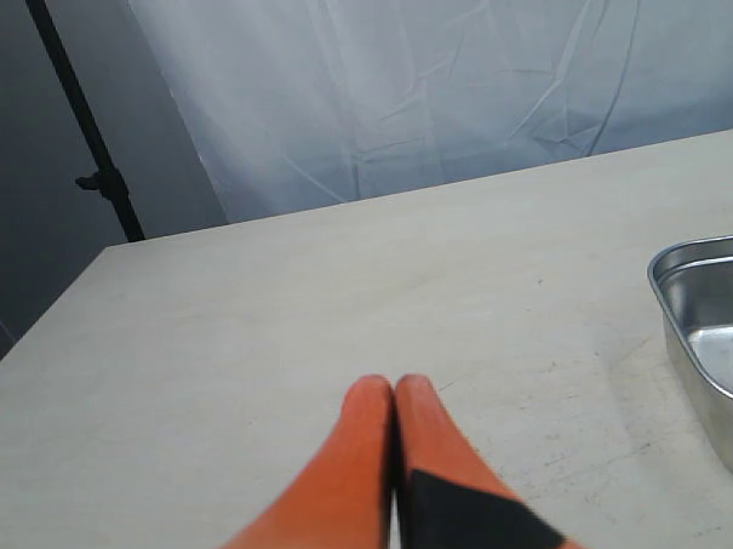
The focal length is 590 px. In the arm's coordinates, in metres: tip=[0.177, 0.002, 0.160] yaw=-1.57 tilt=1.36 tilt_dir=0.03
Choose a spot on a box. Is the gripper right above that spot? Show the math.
Box: pixel (715, 412)
Going straight down, the gripper lands: below the image
Offset right in the image ≈ 0.135 m
Offset up in the image ≈ 0.125 m
Image right, in the arm's axes = (cos(yaw), sin(yaw)) = (cos(-1.57), sin(-1.57)) = (0.001, -1.000)
Image up, in the arm's axes = (-sin(yaw), cos(yaw)) = (1.000, 0.001)
Move = offset right × image right + offset up × image up = 0.135 × (0.001, -1.000) + 0.125 × (1.000, 0.001) = (0.125, -0.135) m
Target = tip + move = (0.177, 0.002) + (0.125, -0.135) = (0.302, -0.133) m
Length of the move = √(0.125² + (-0.135)²) = 0.184 m
Lined up (within 0.02 m)? 0.184 ≥ 0.02, so no
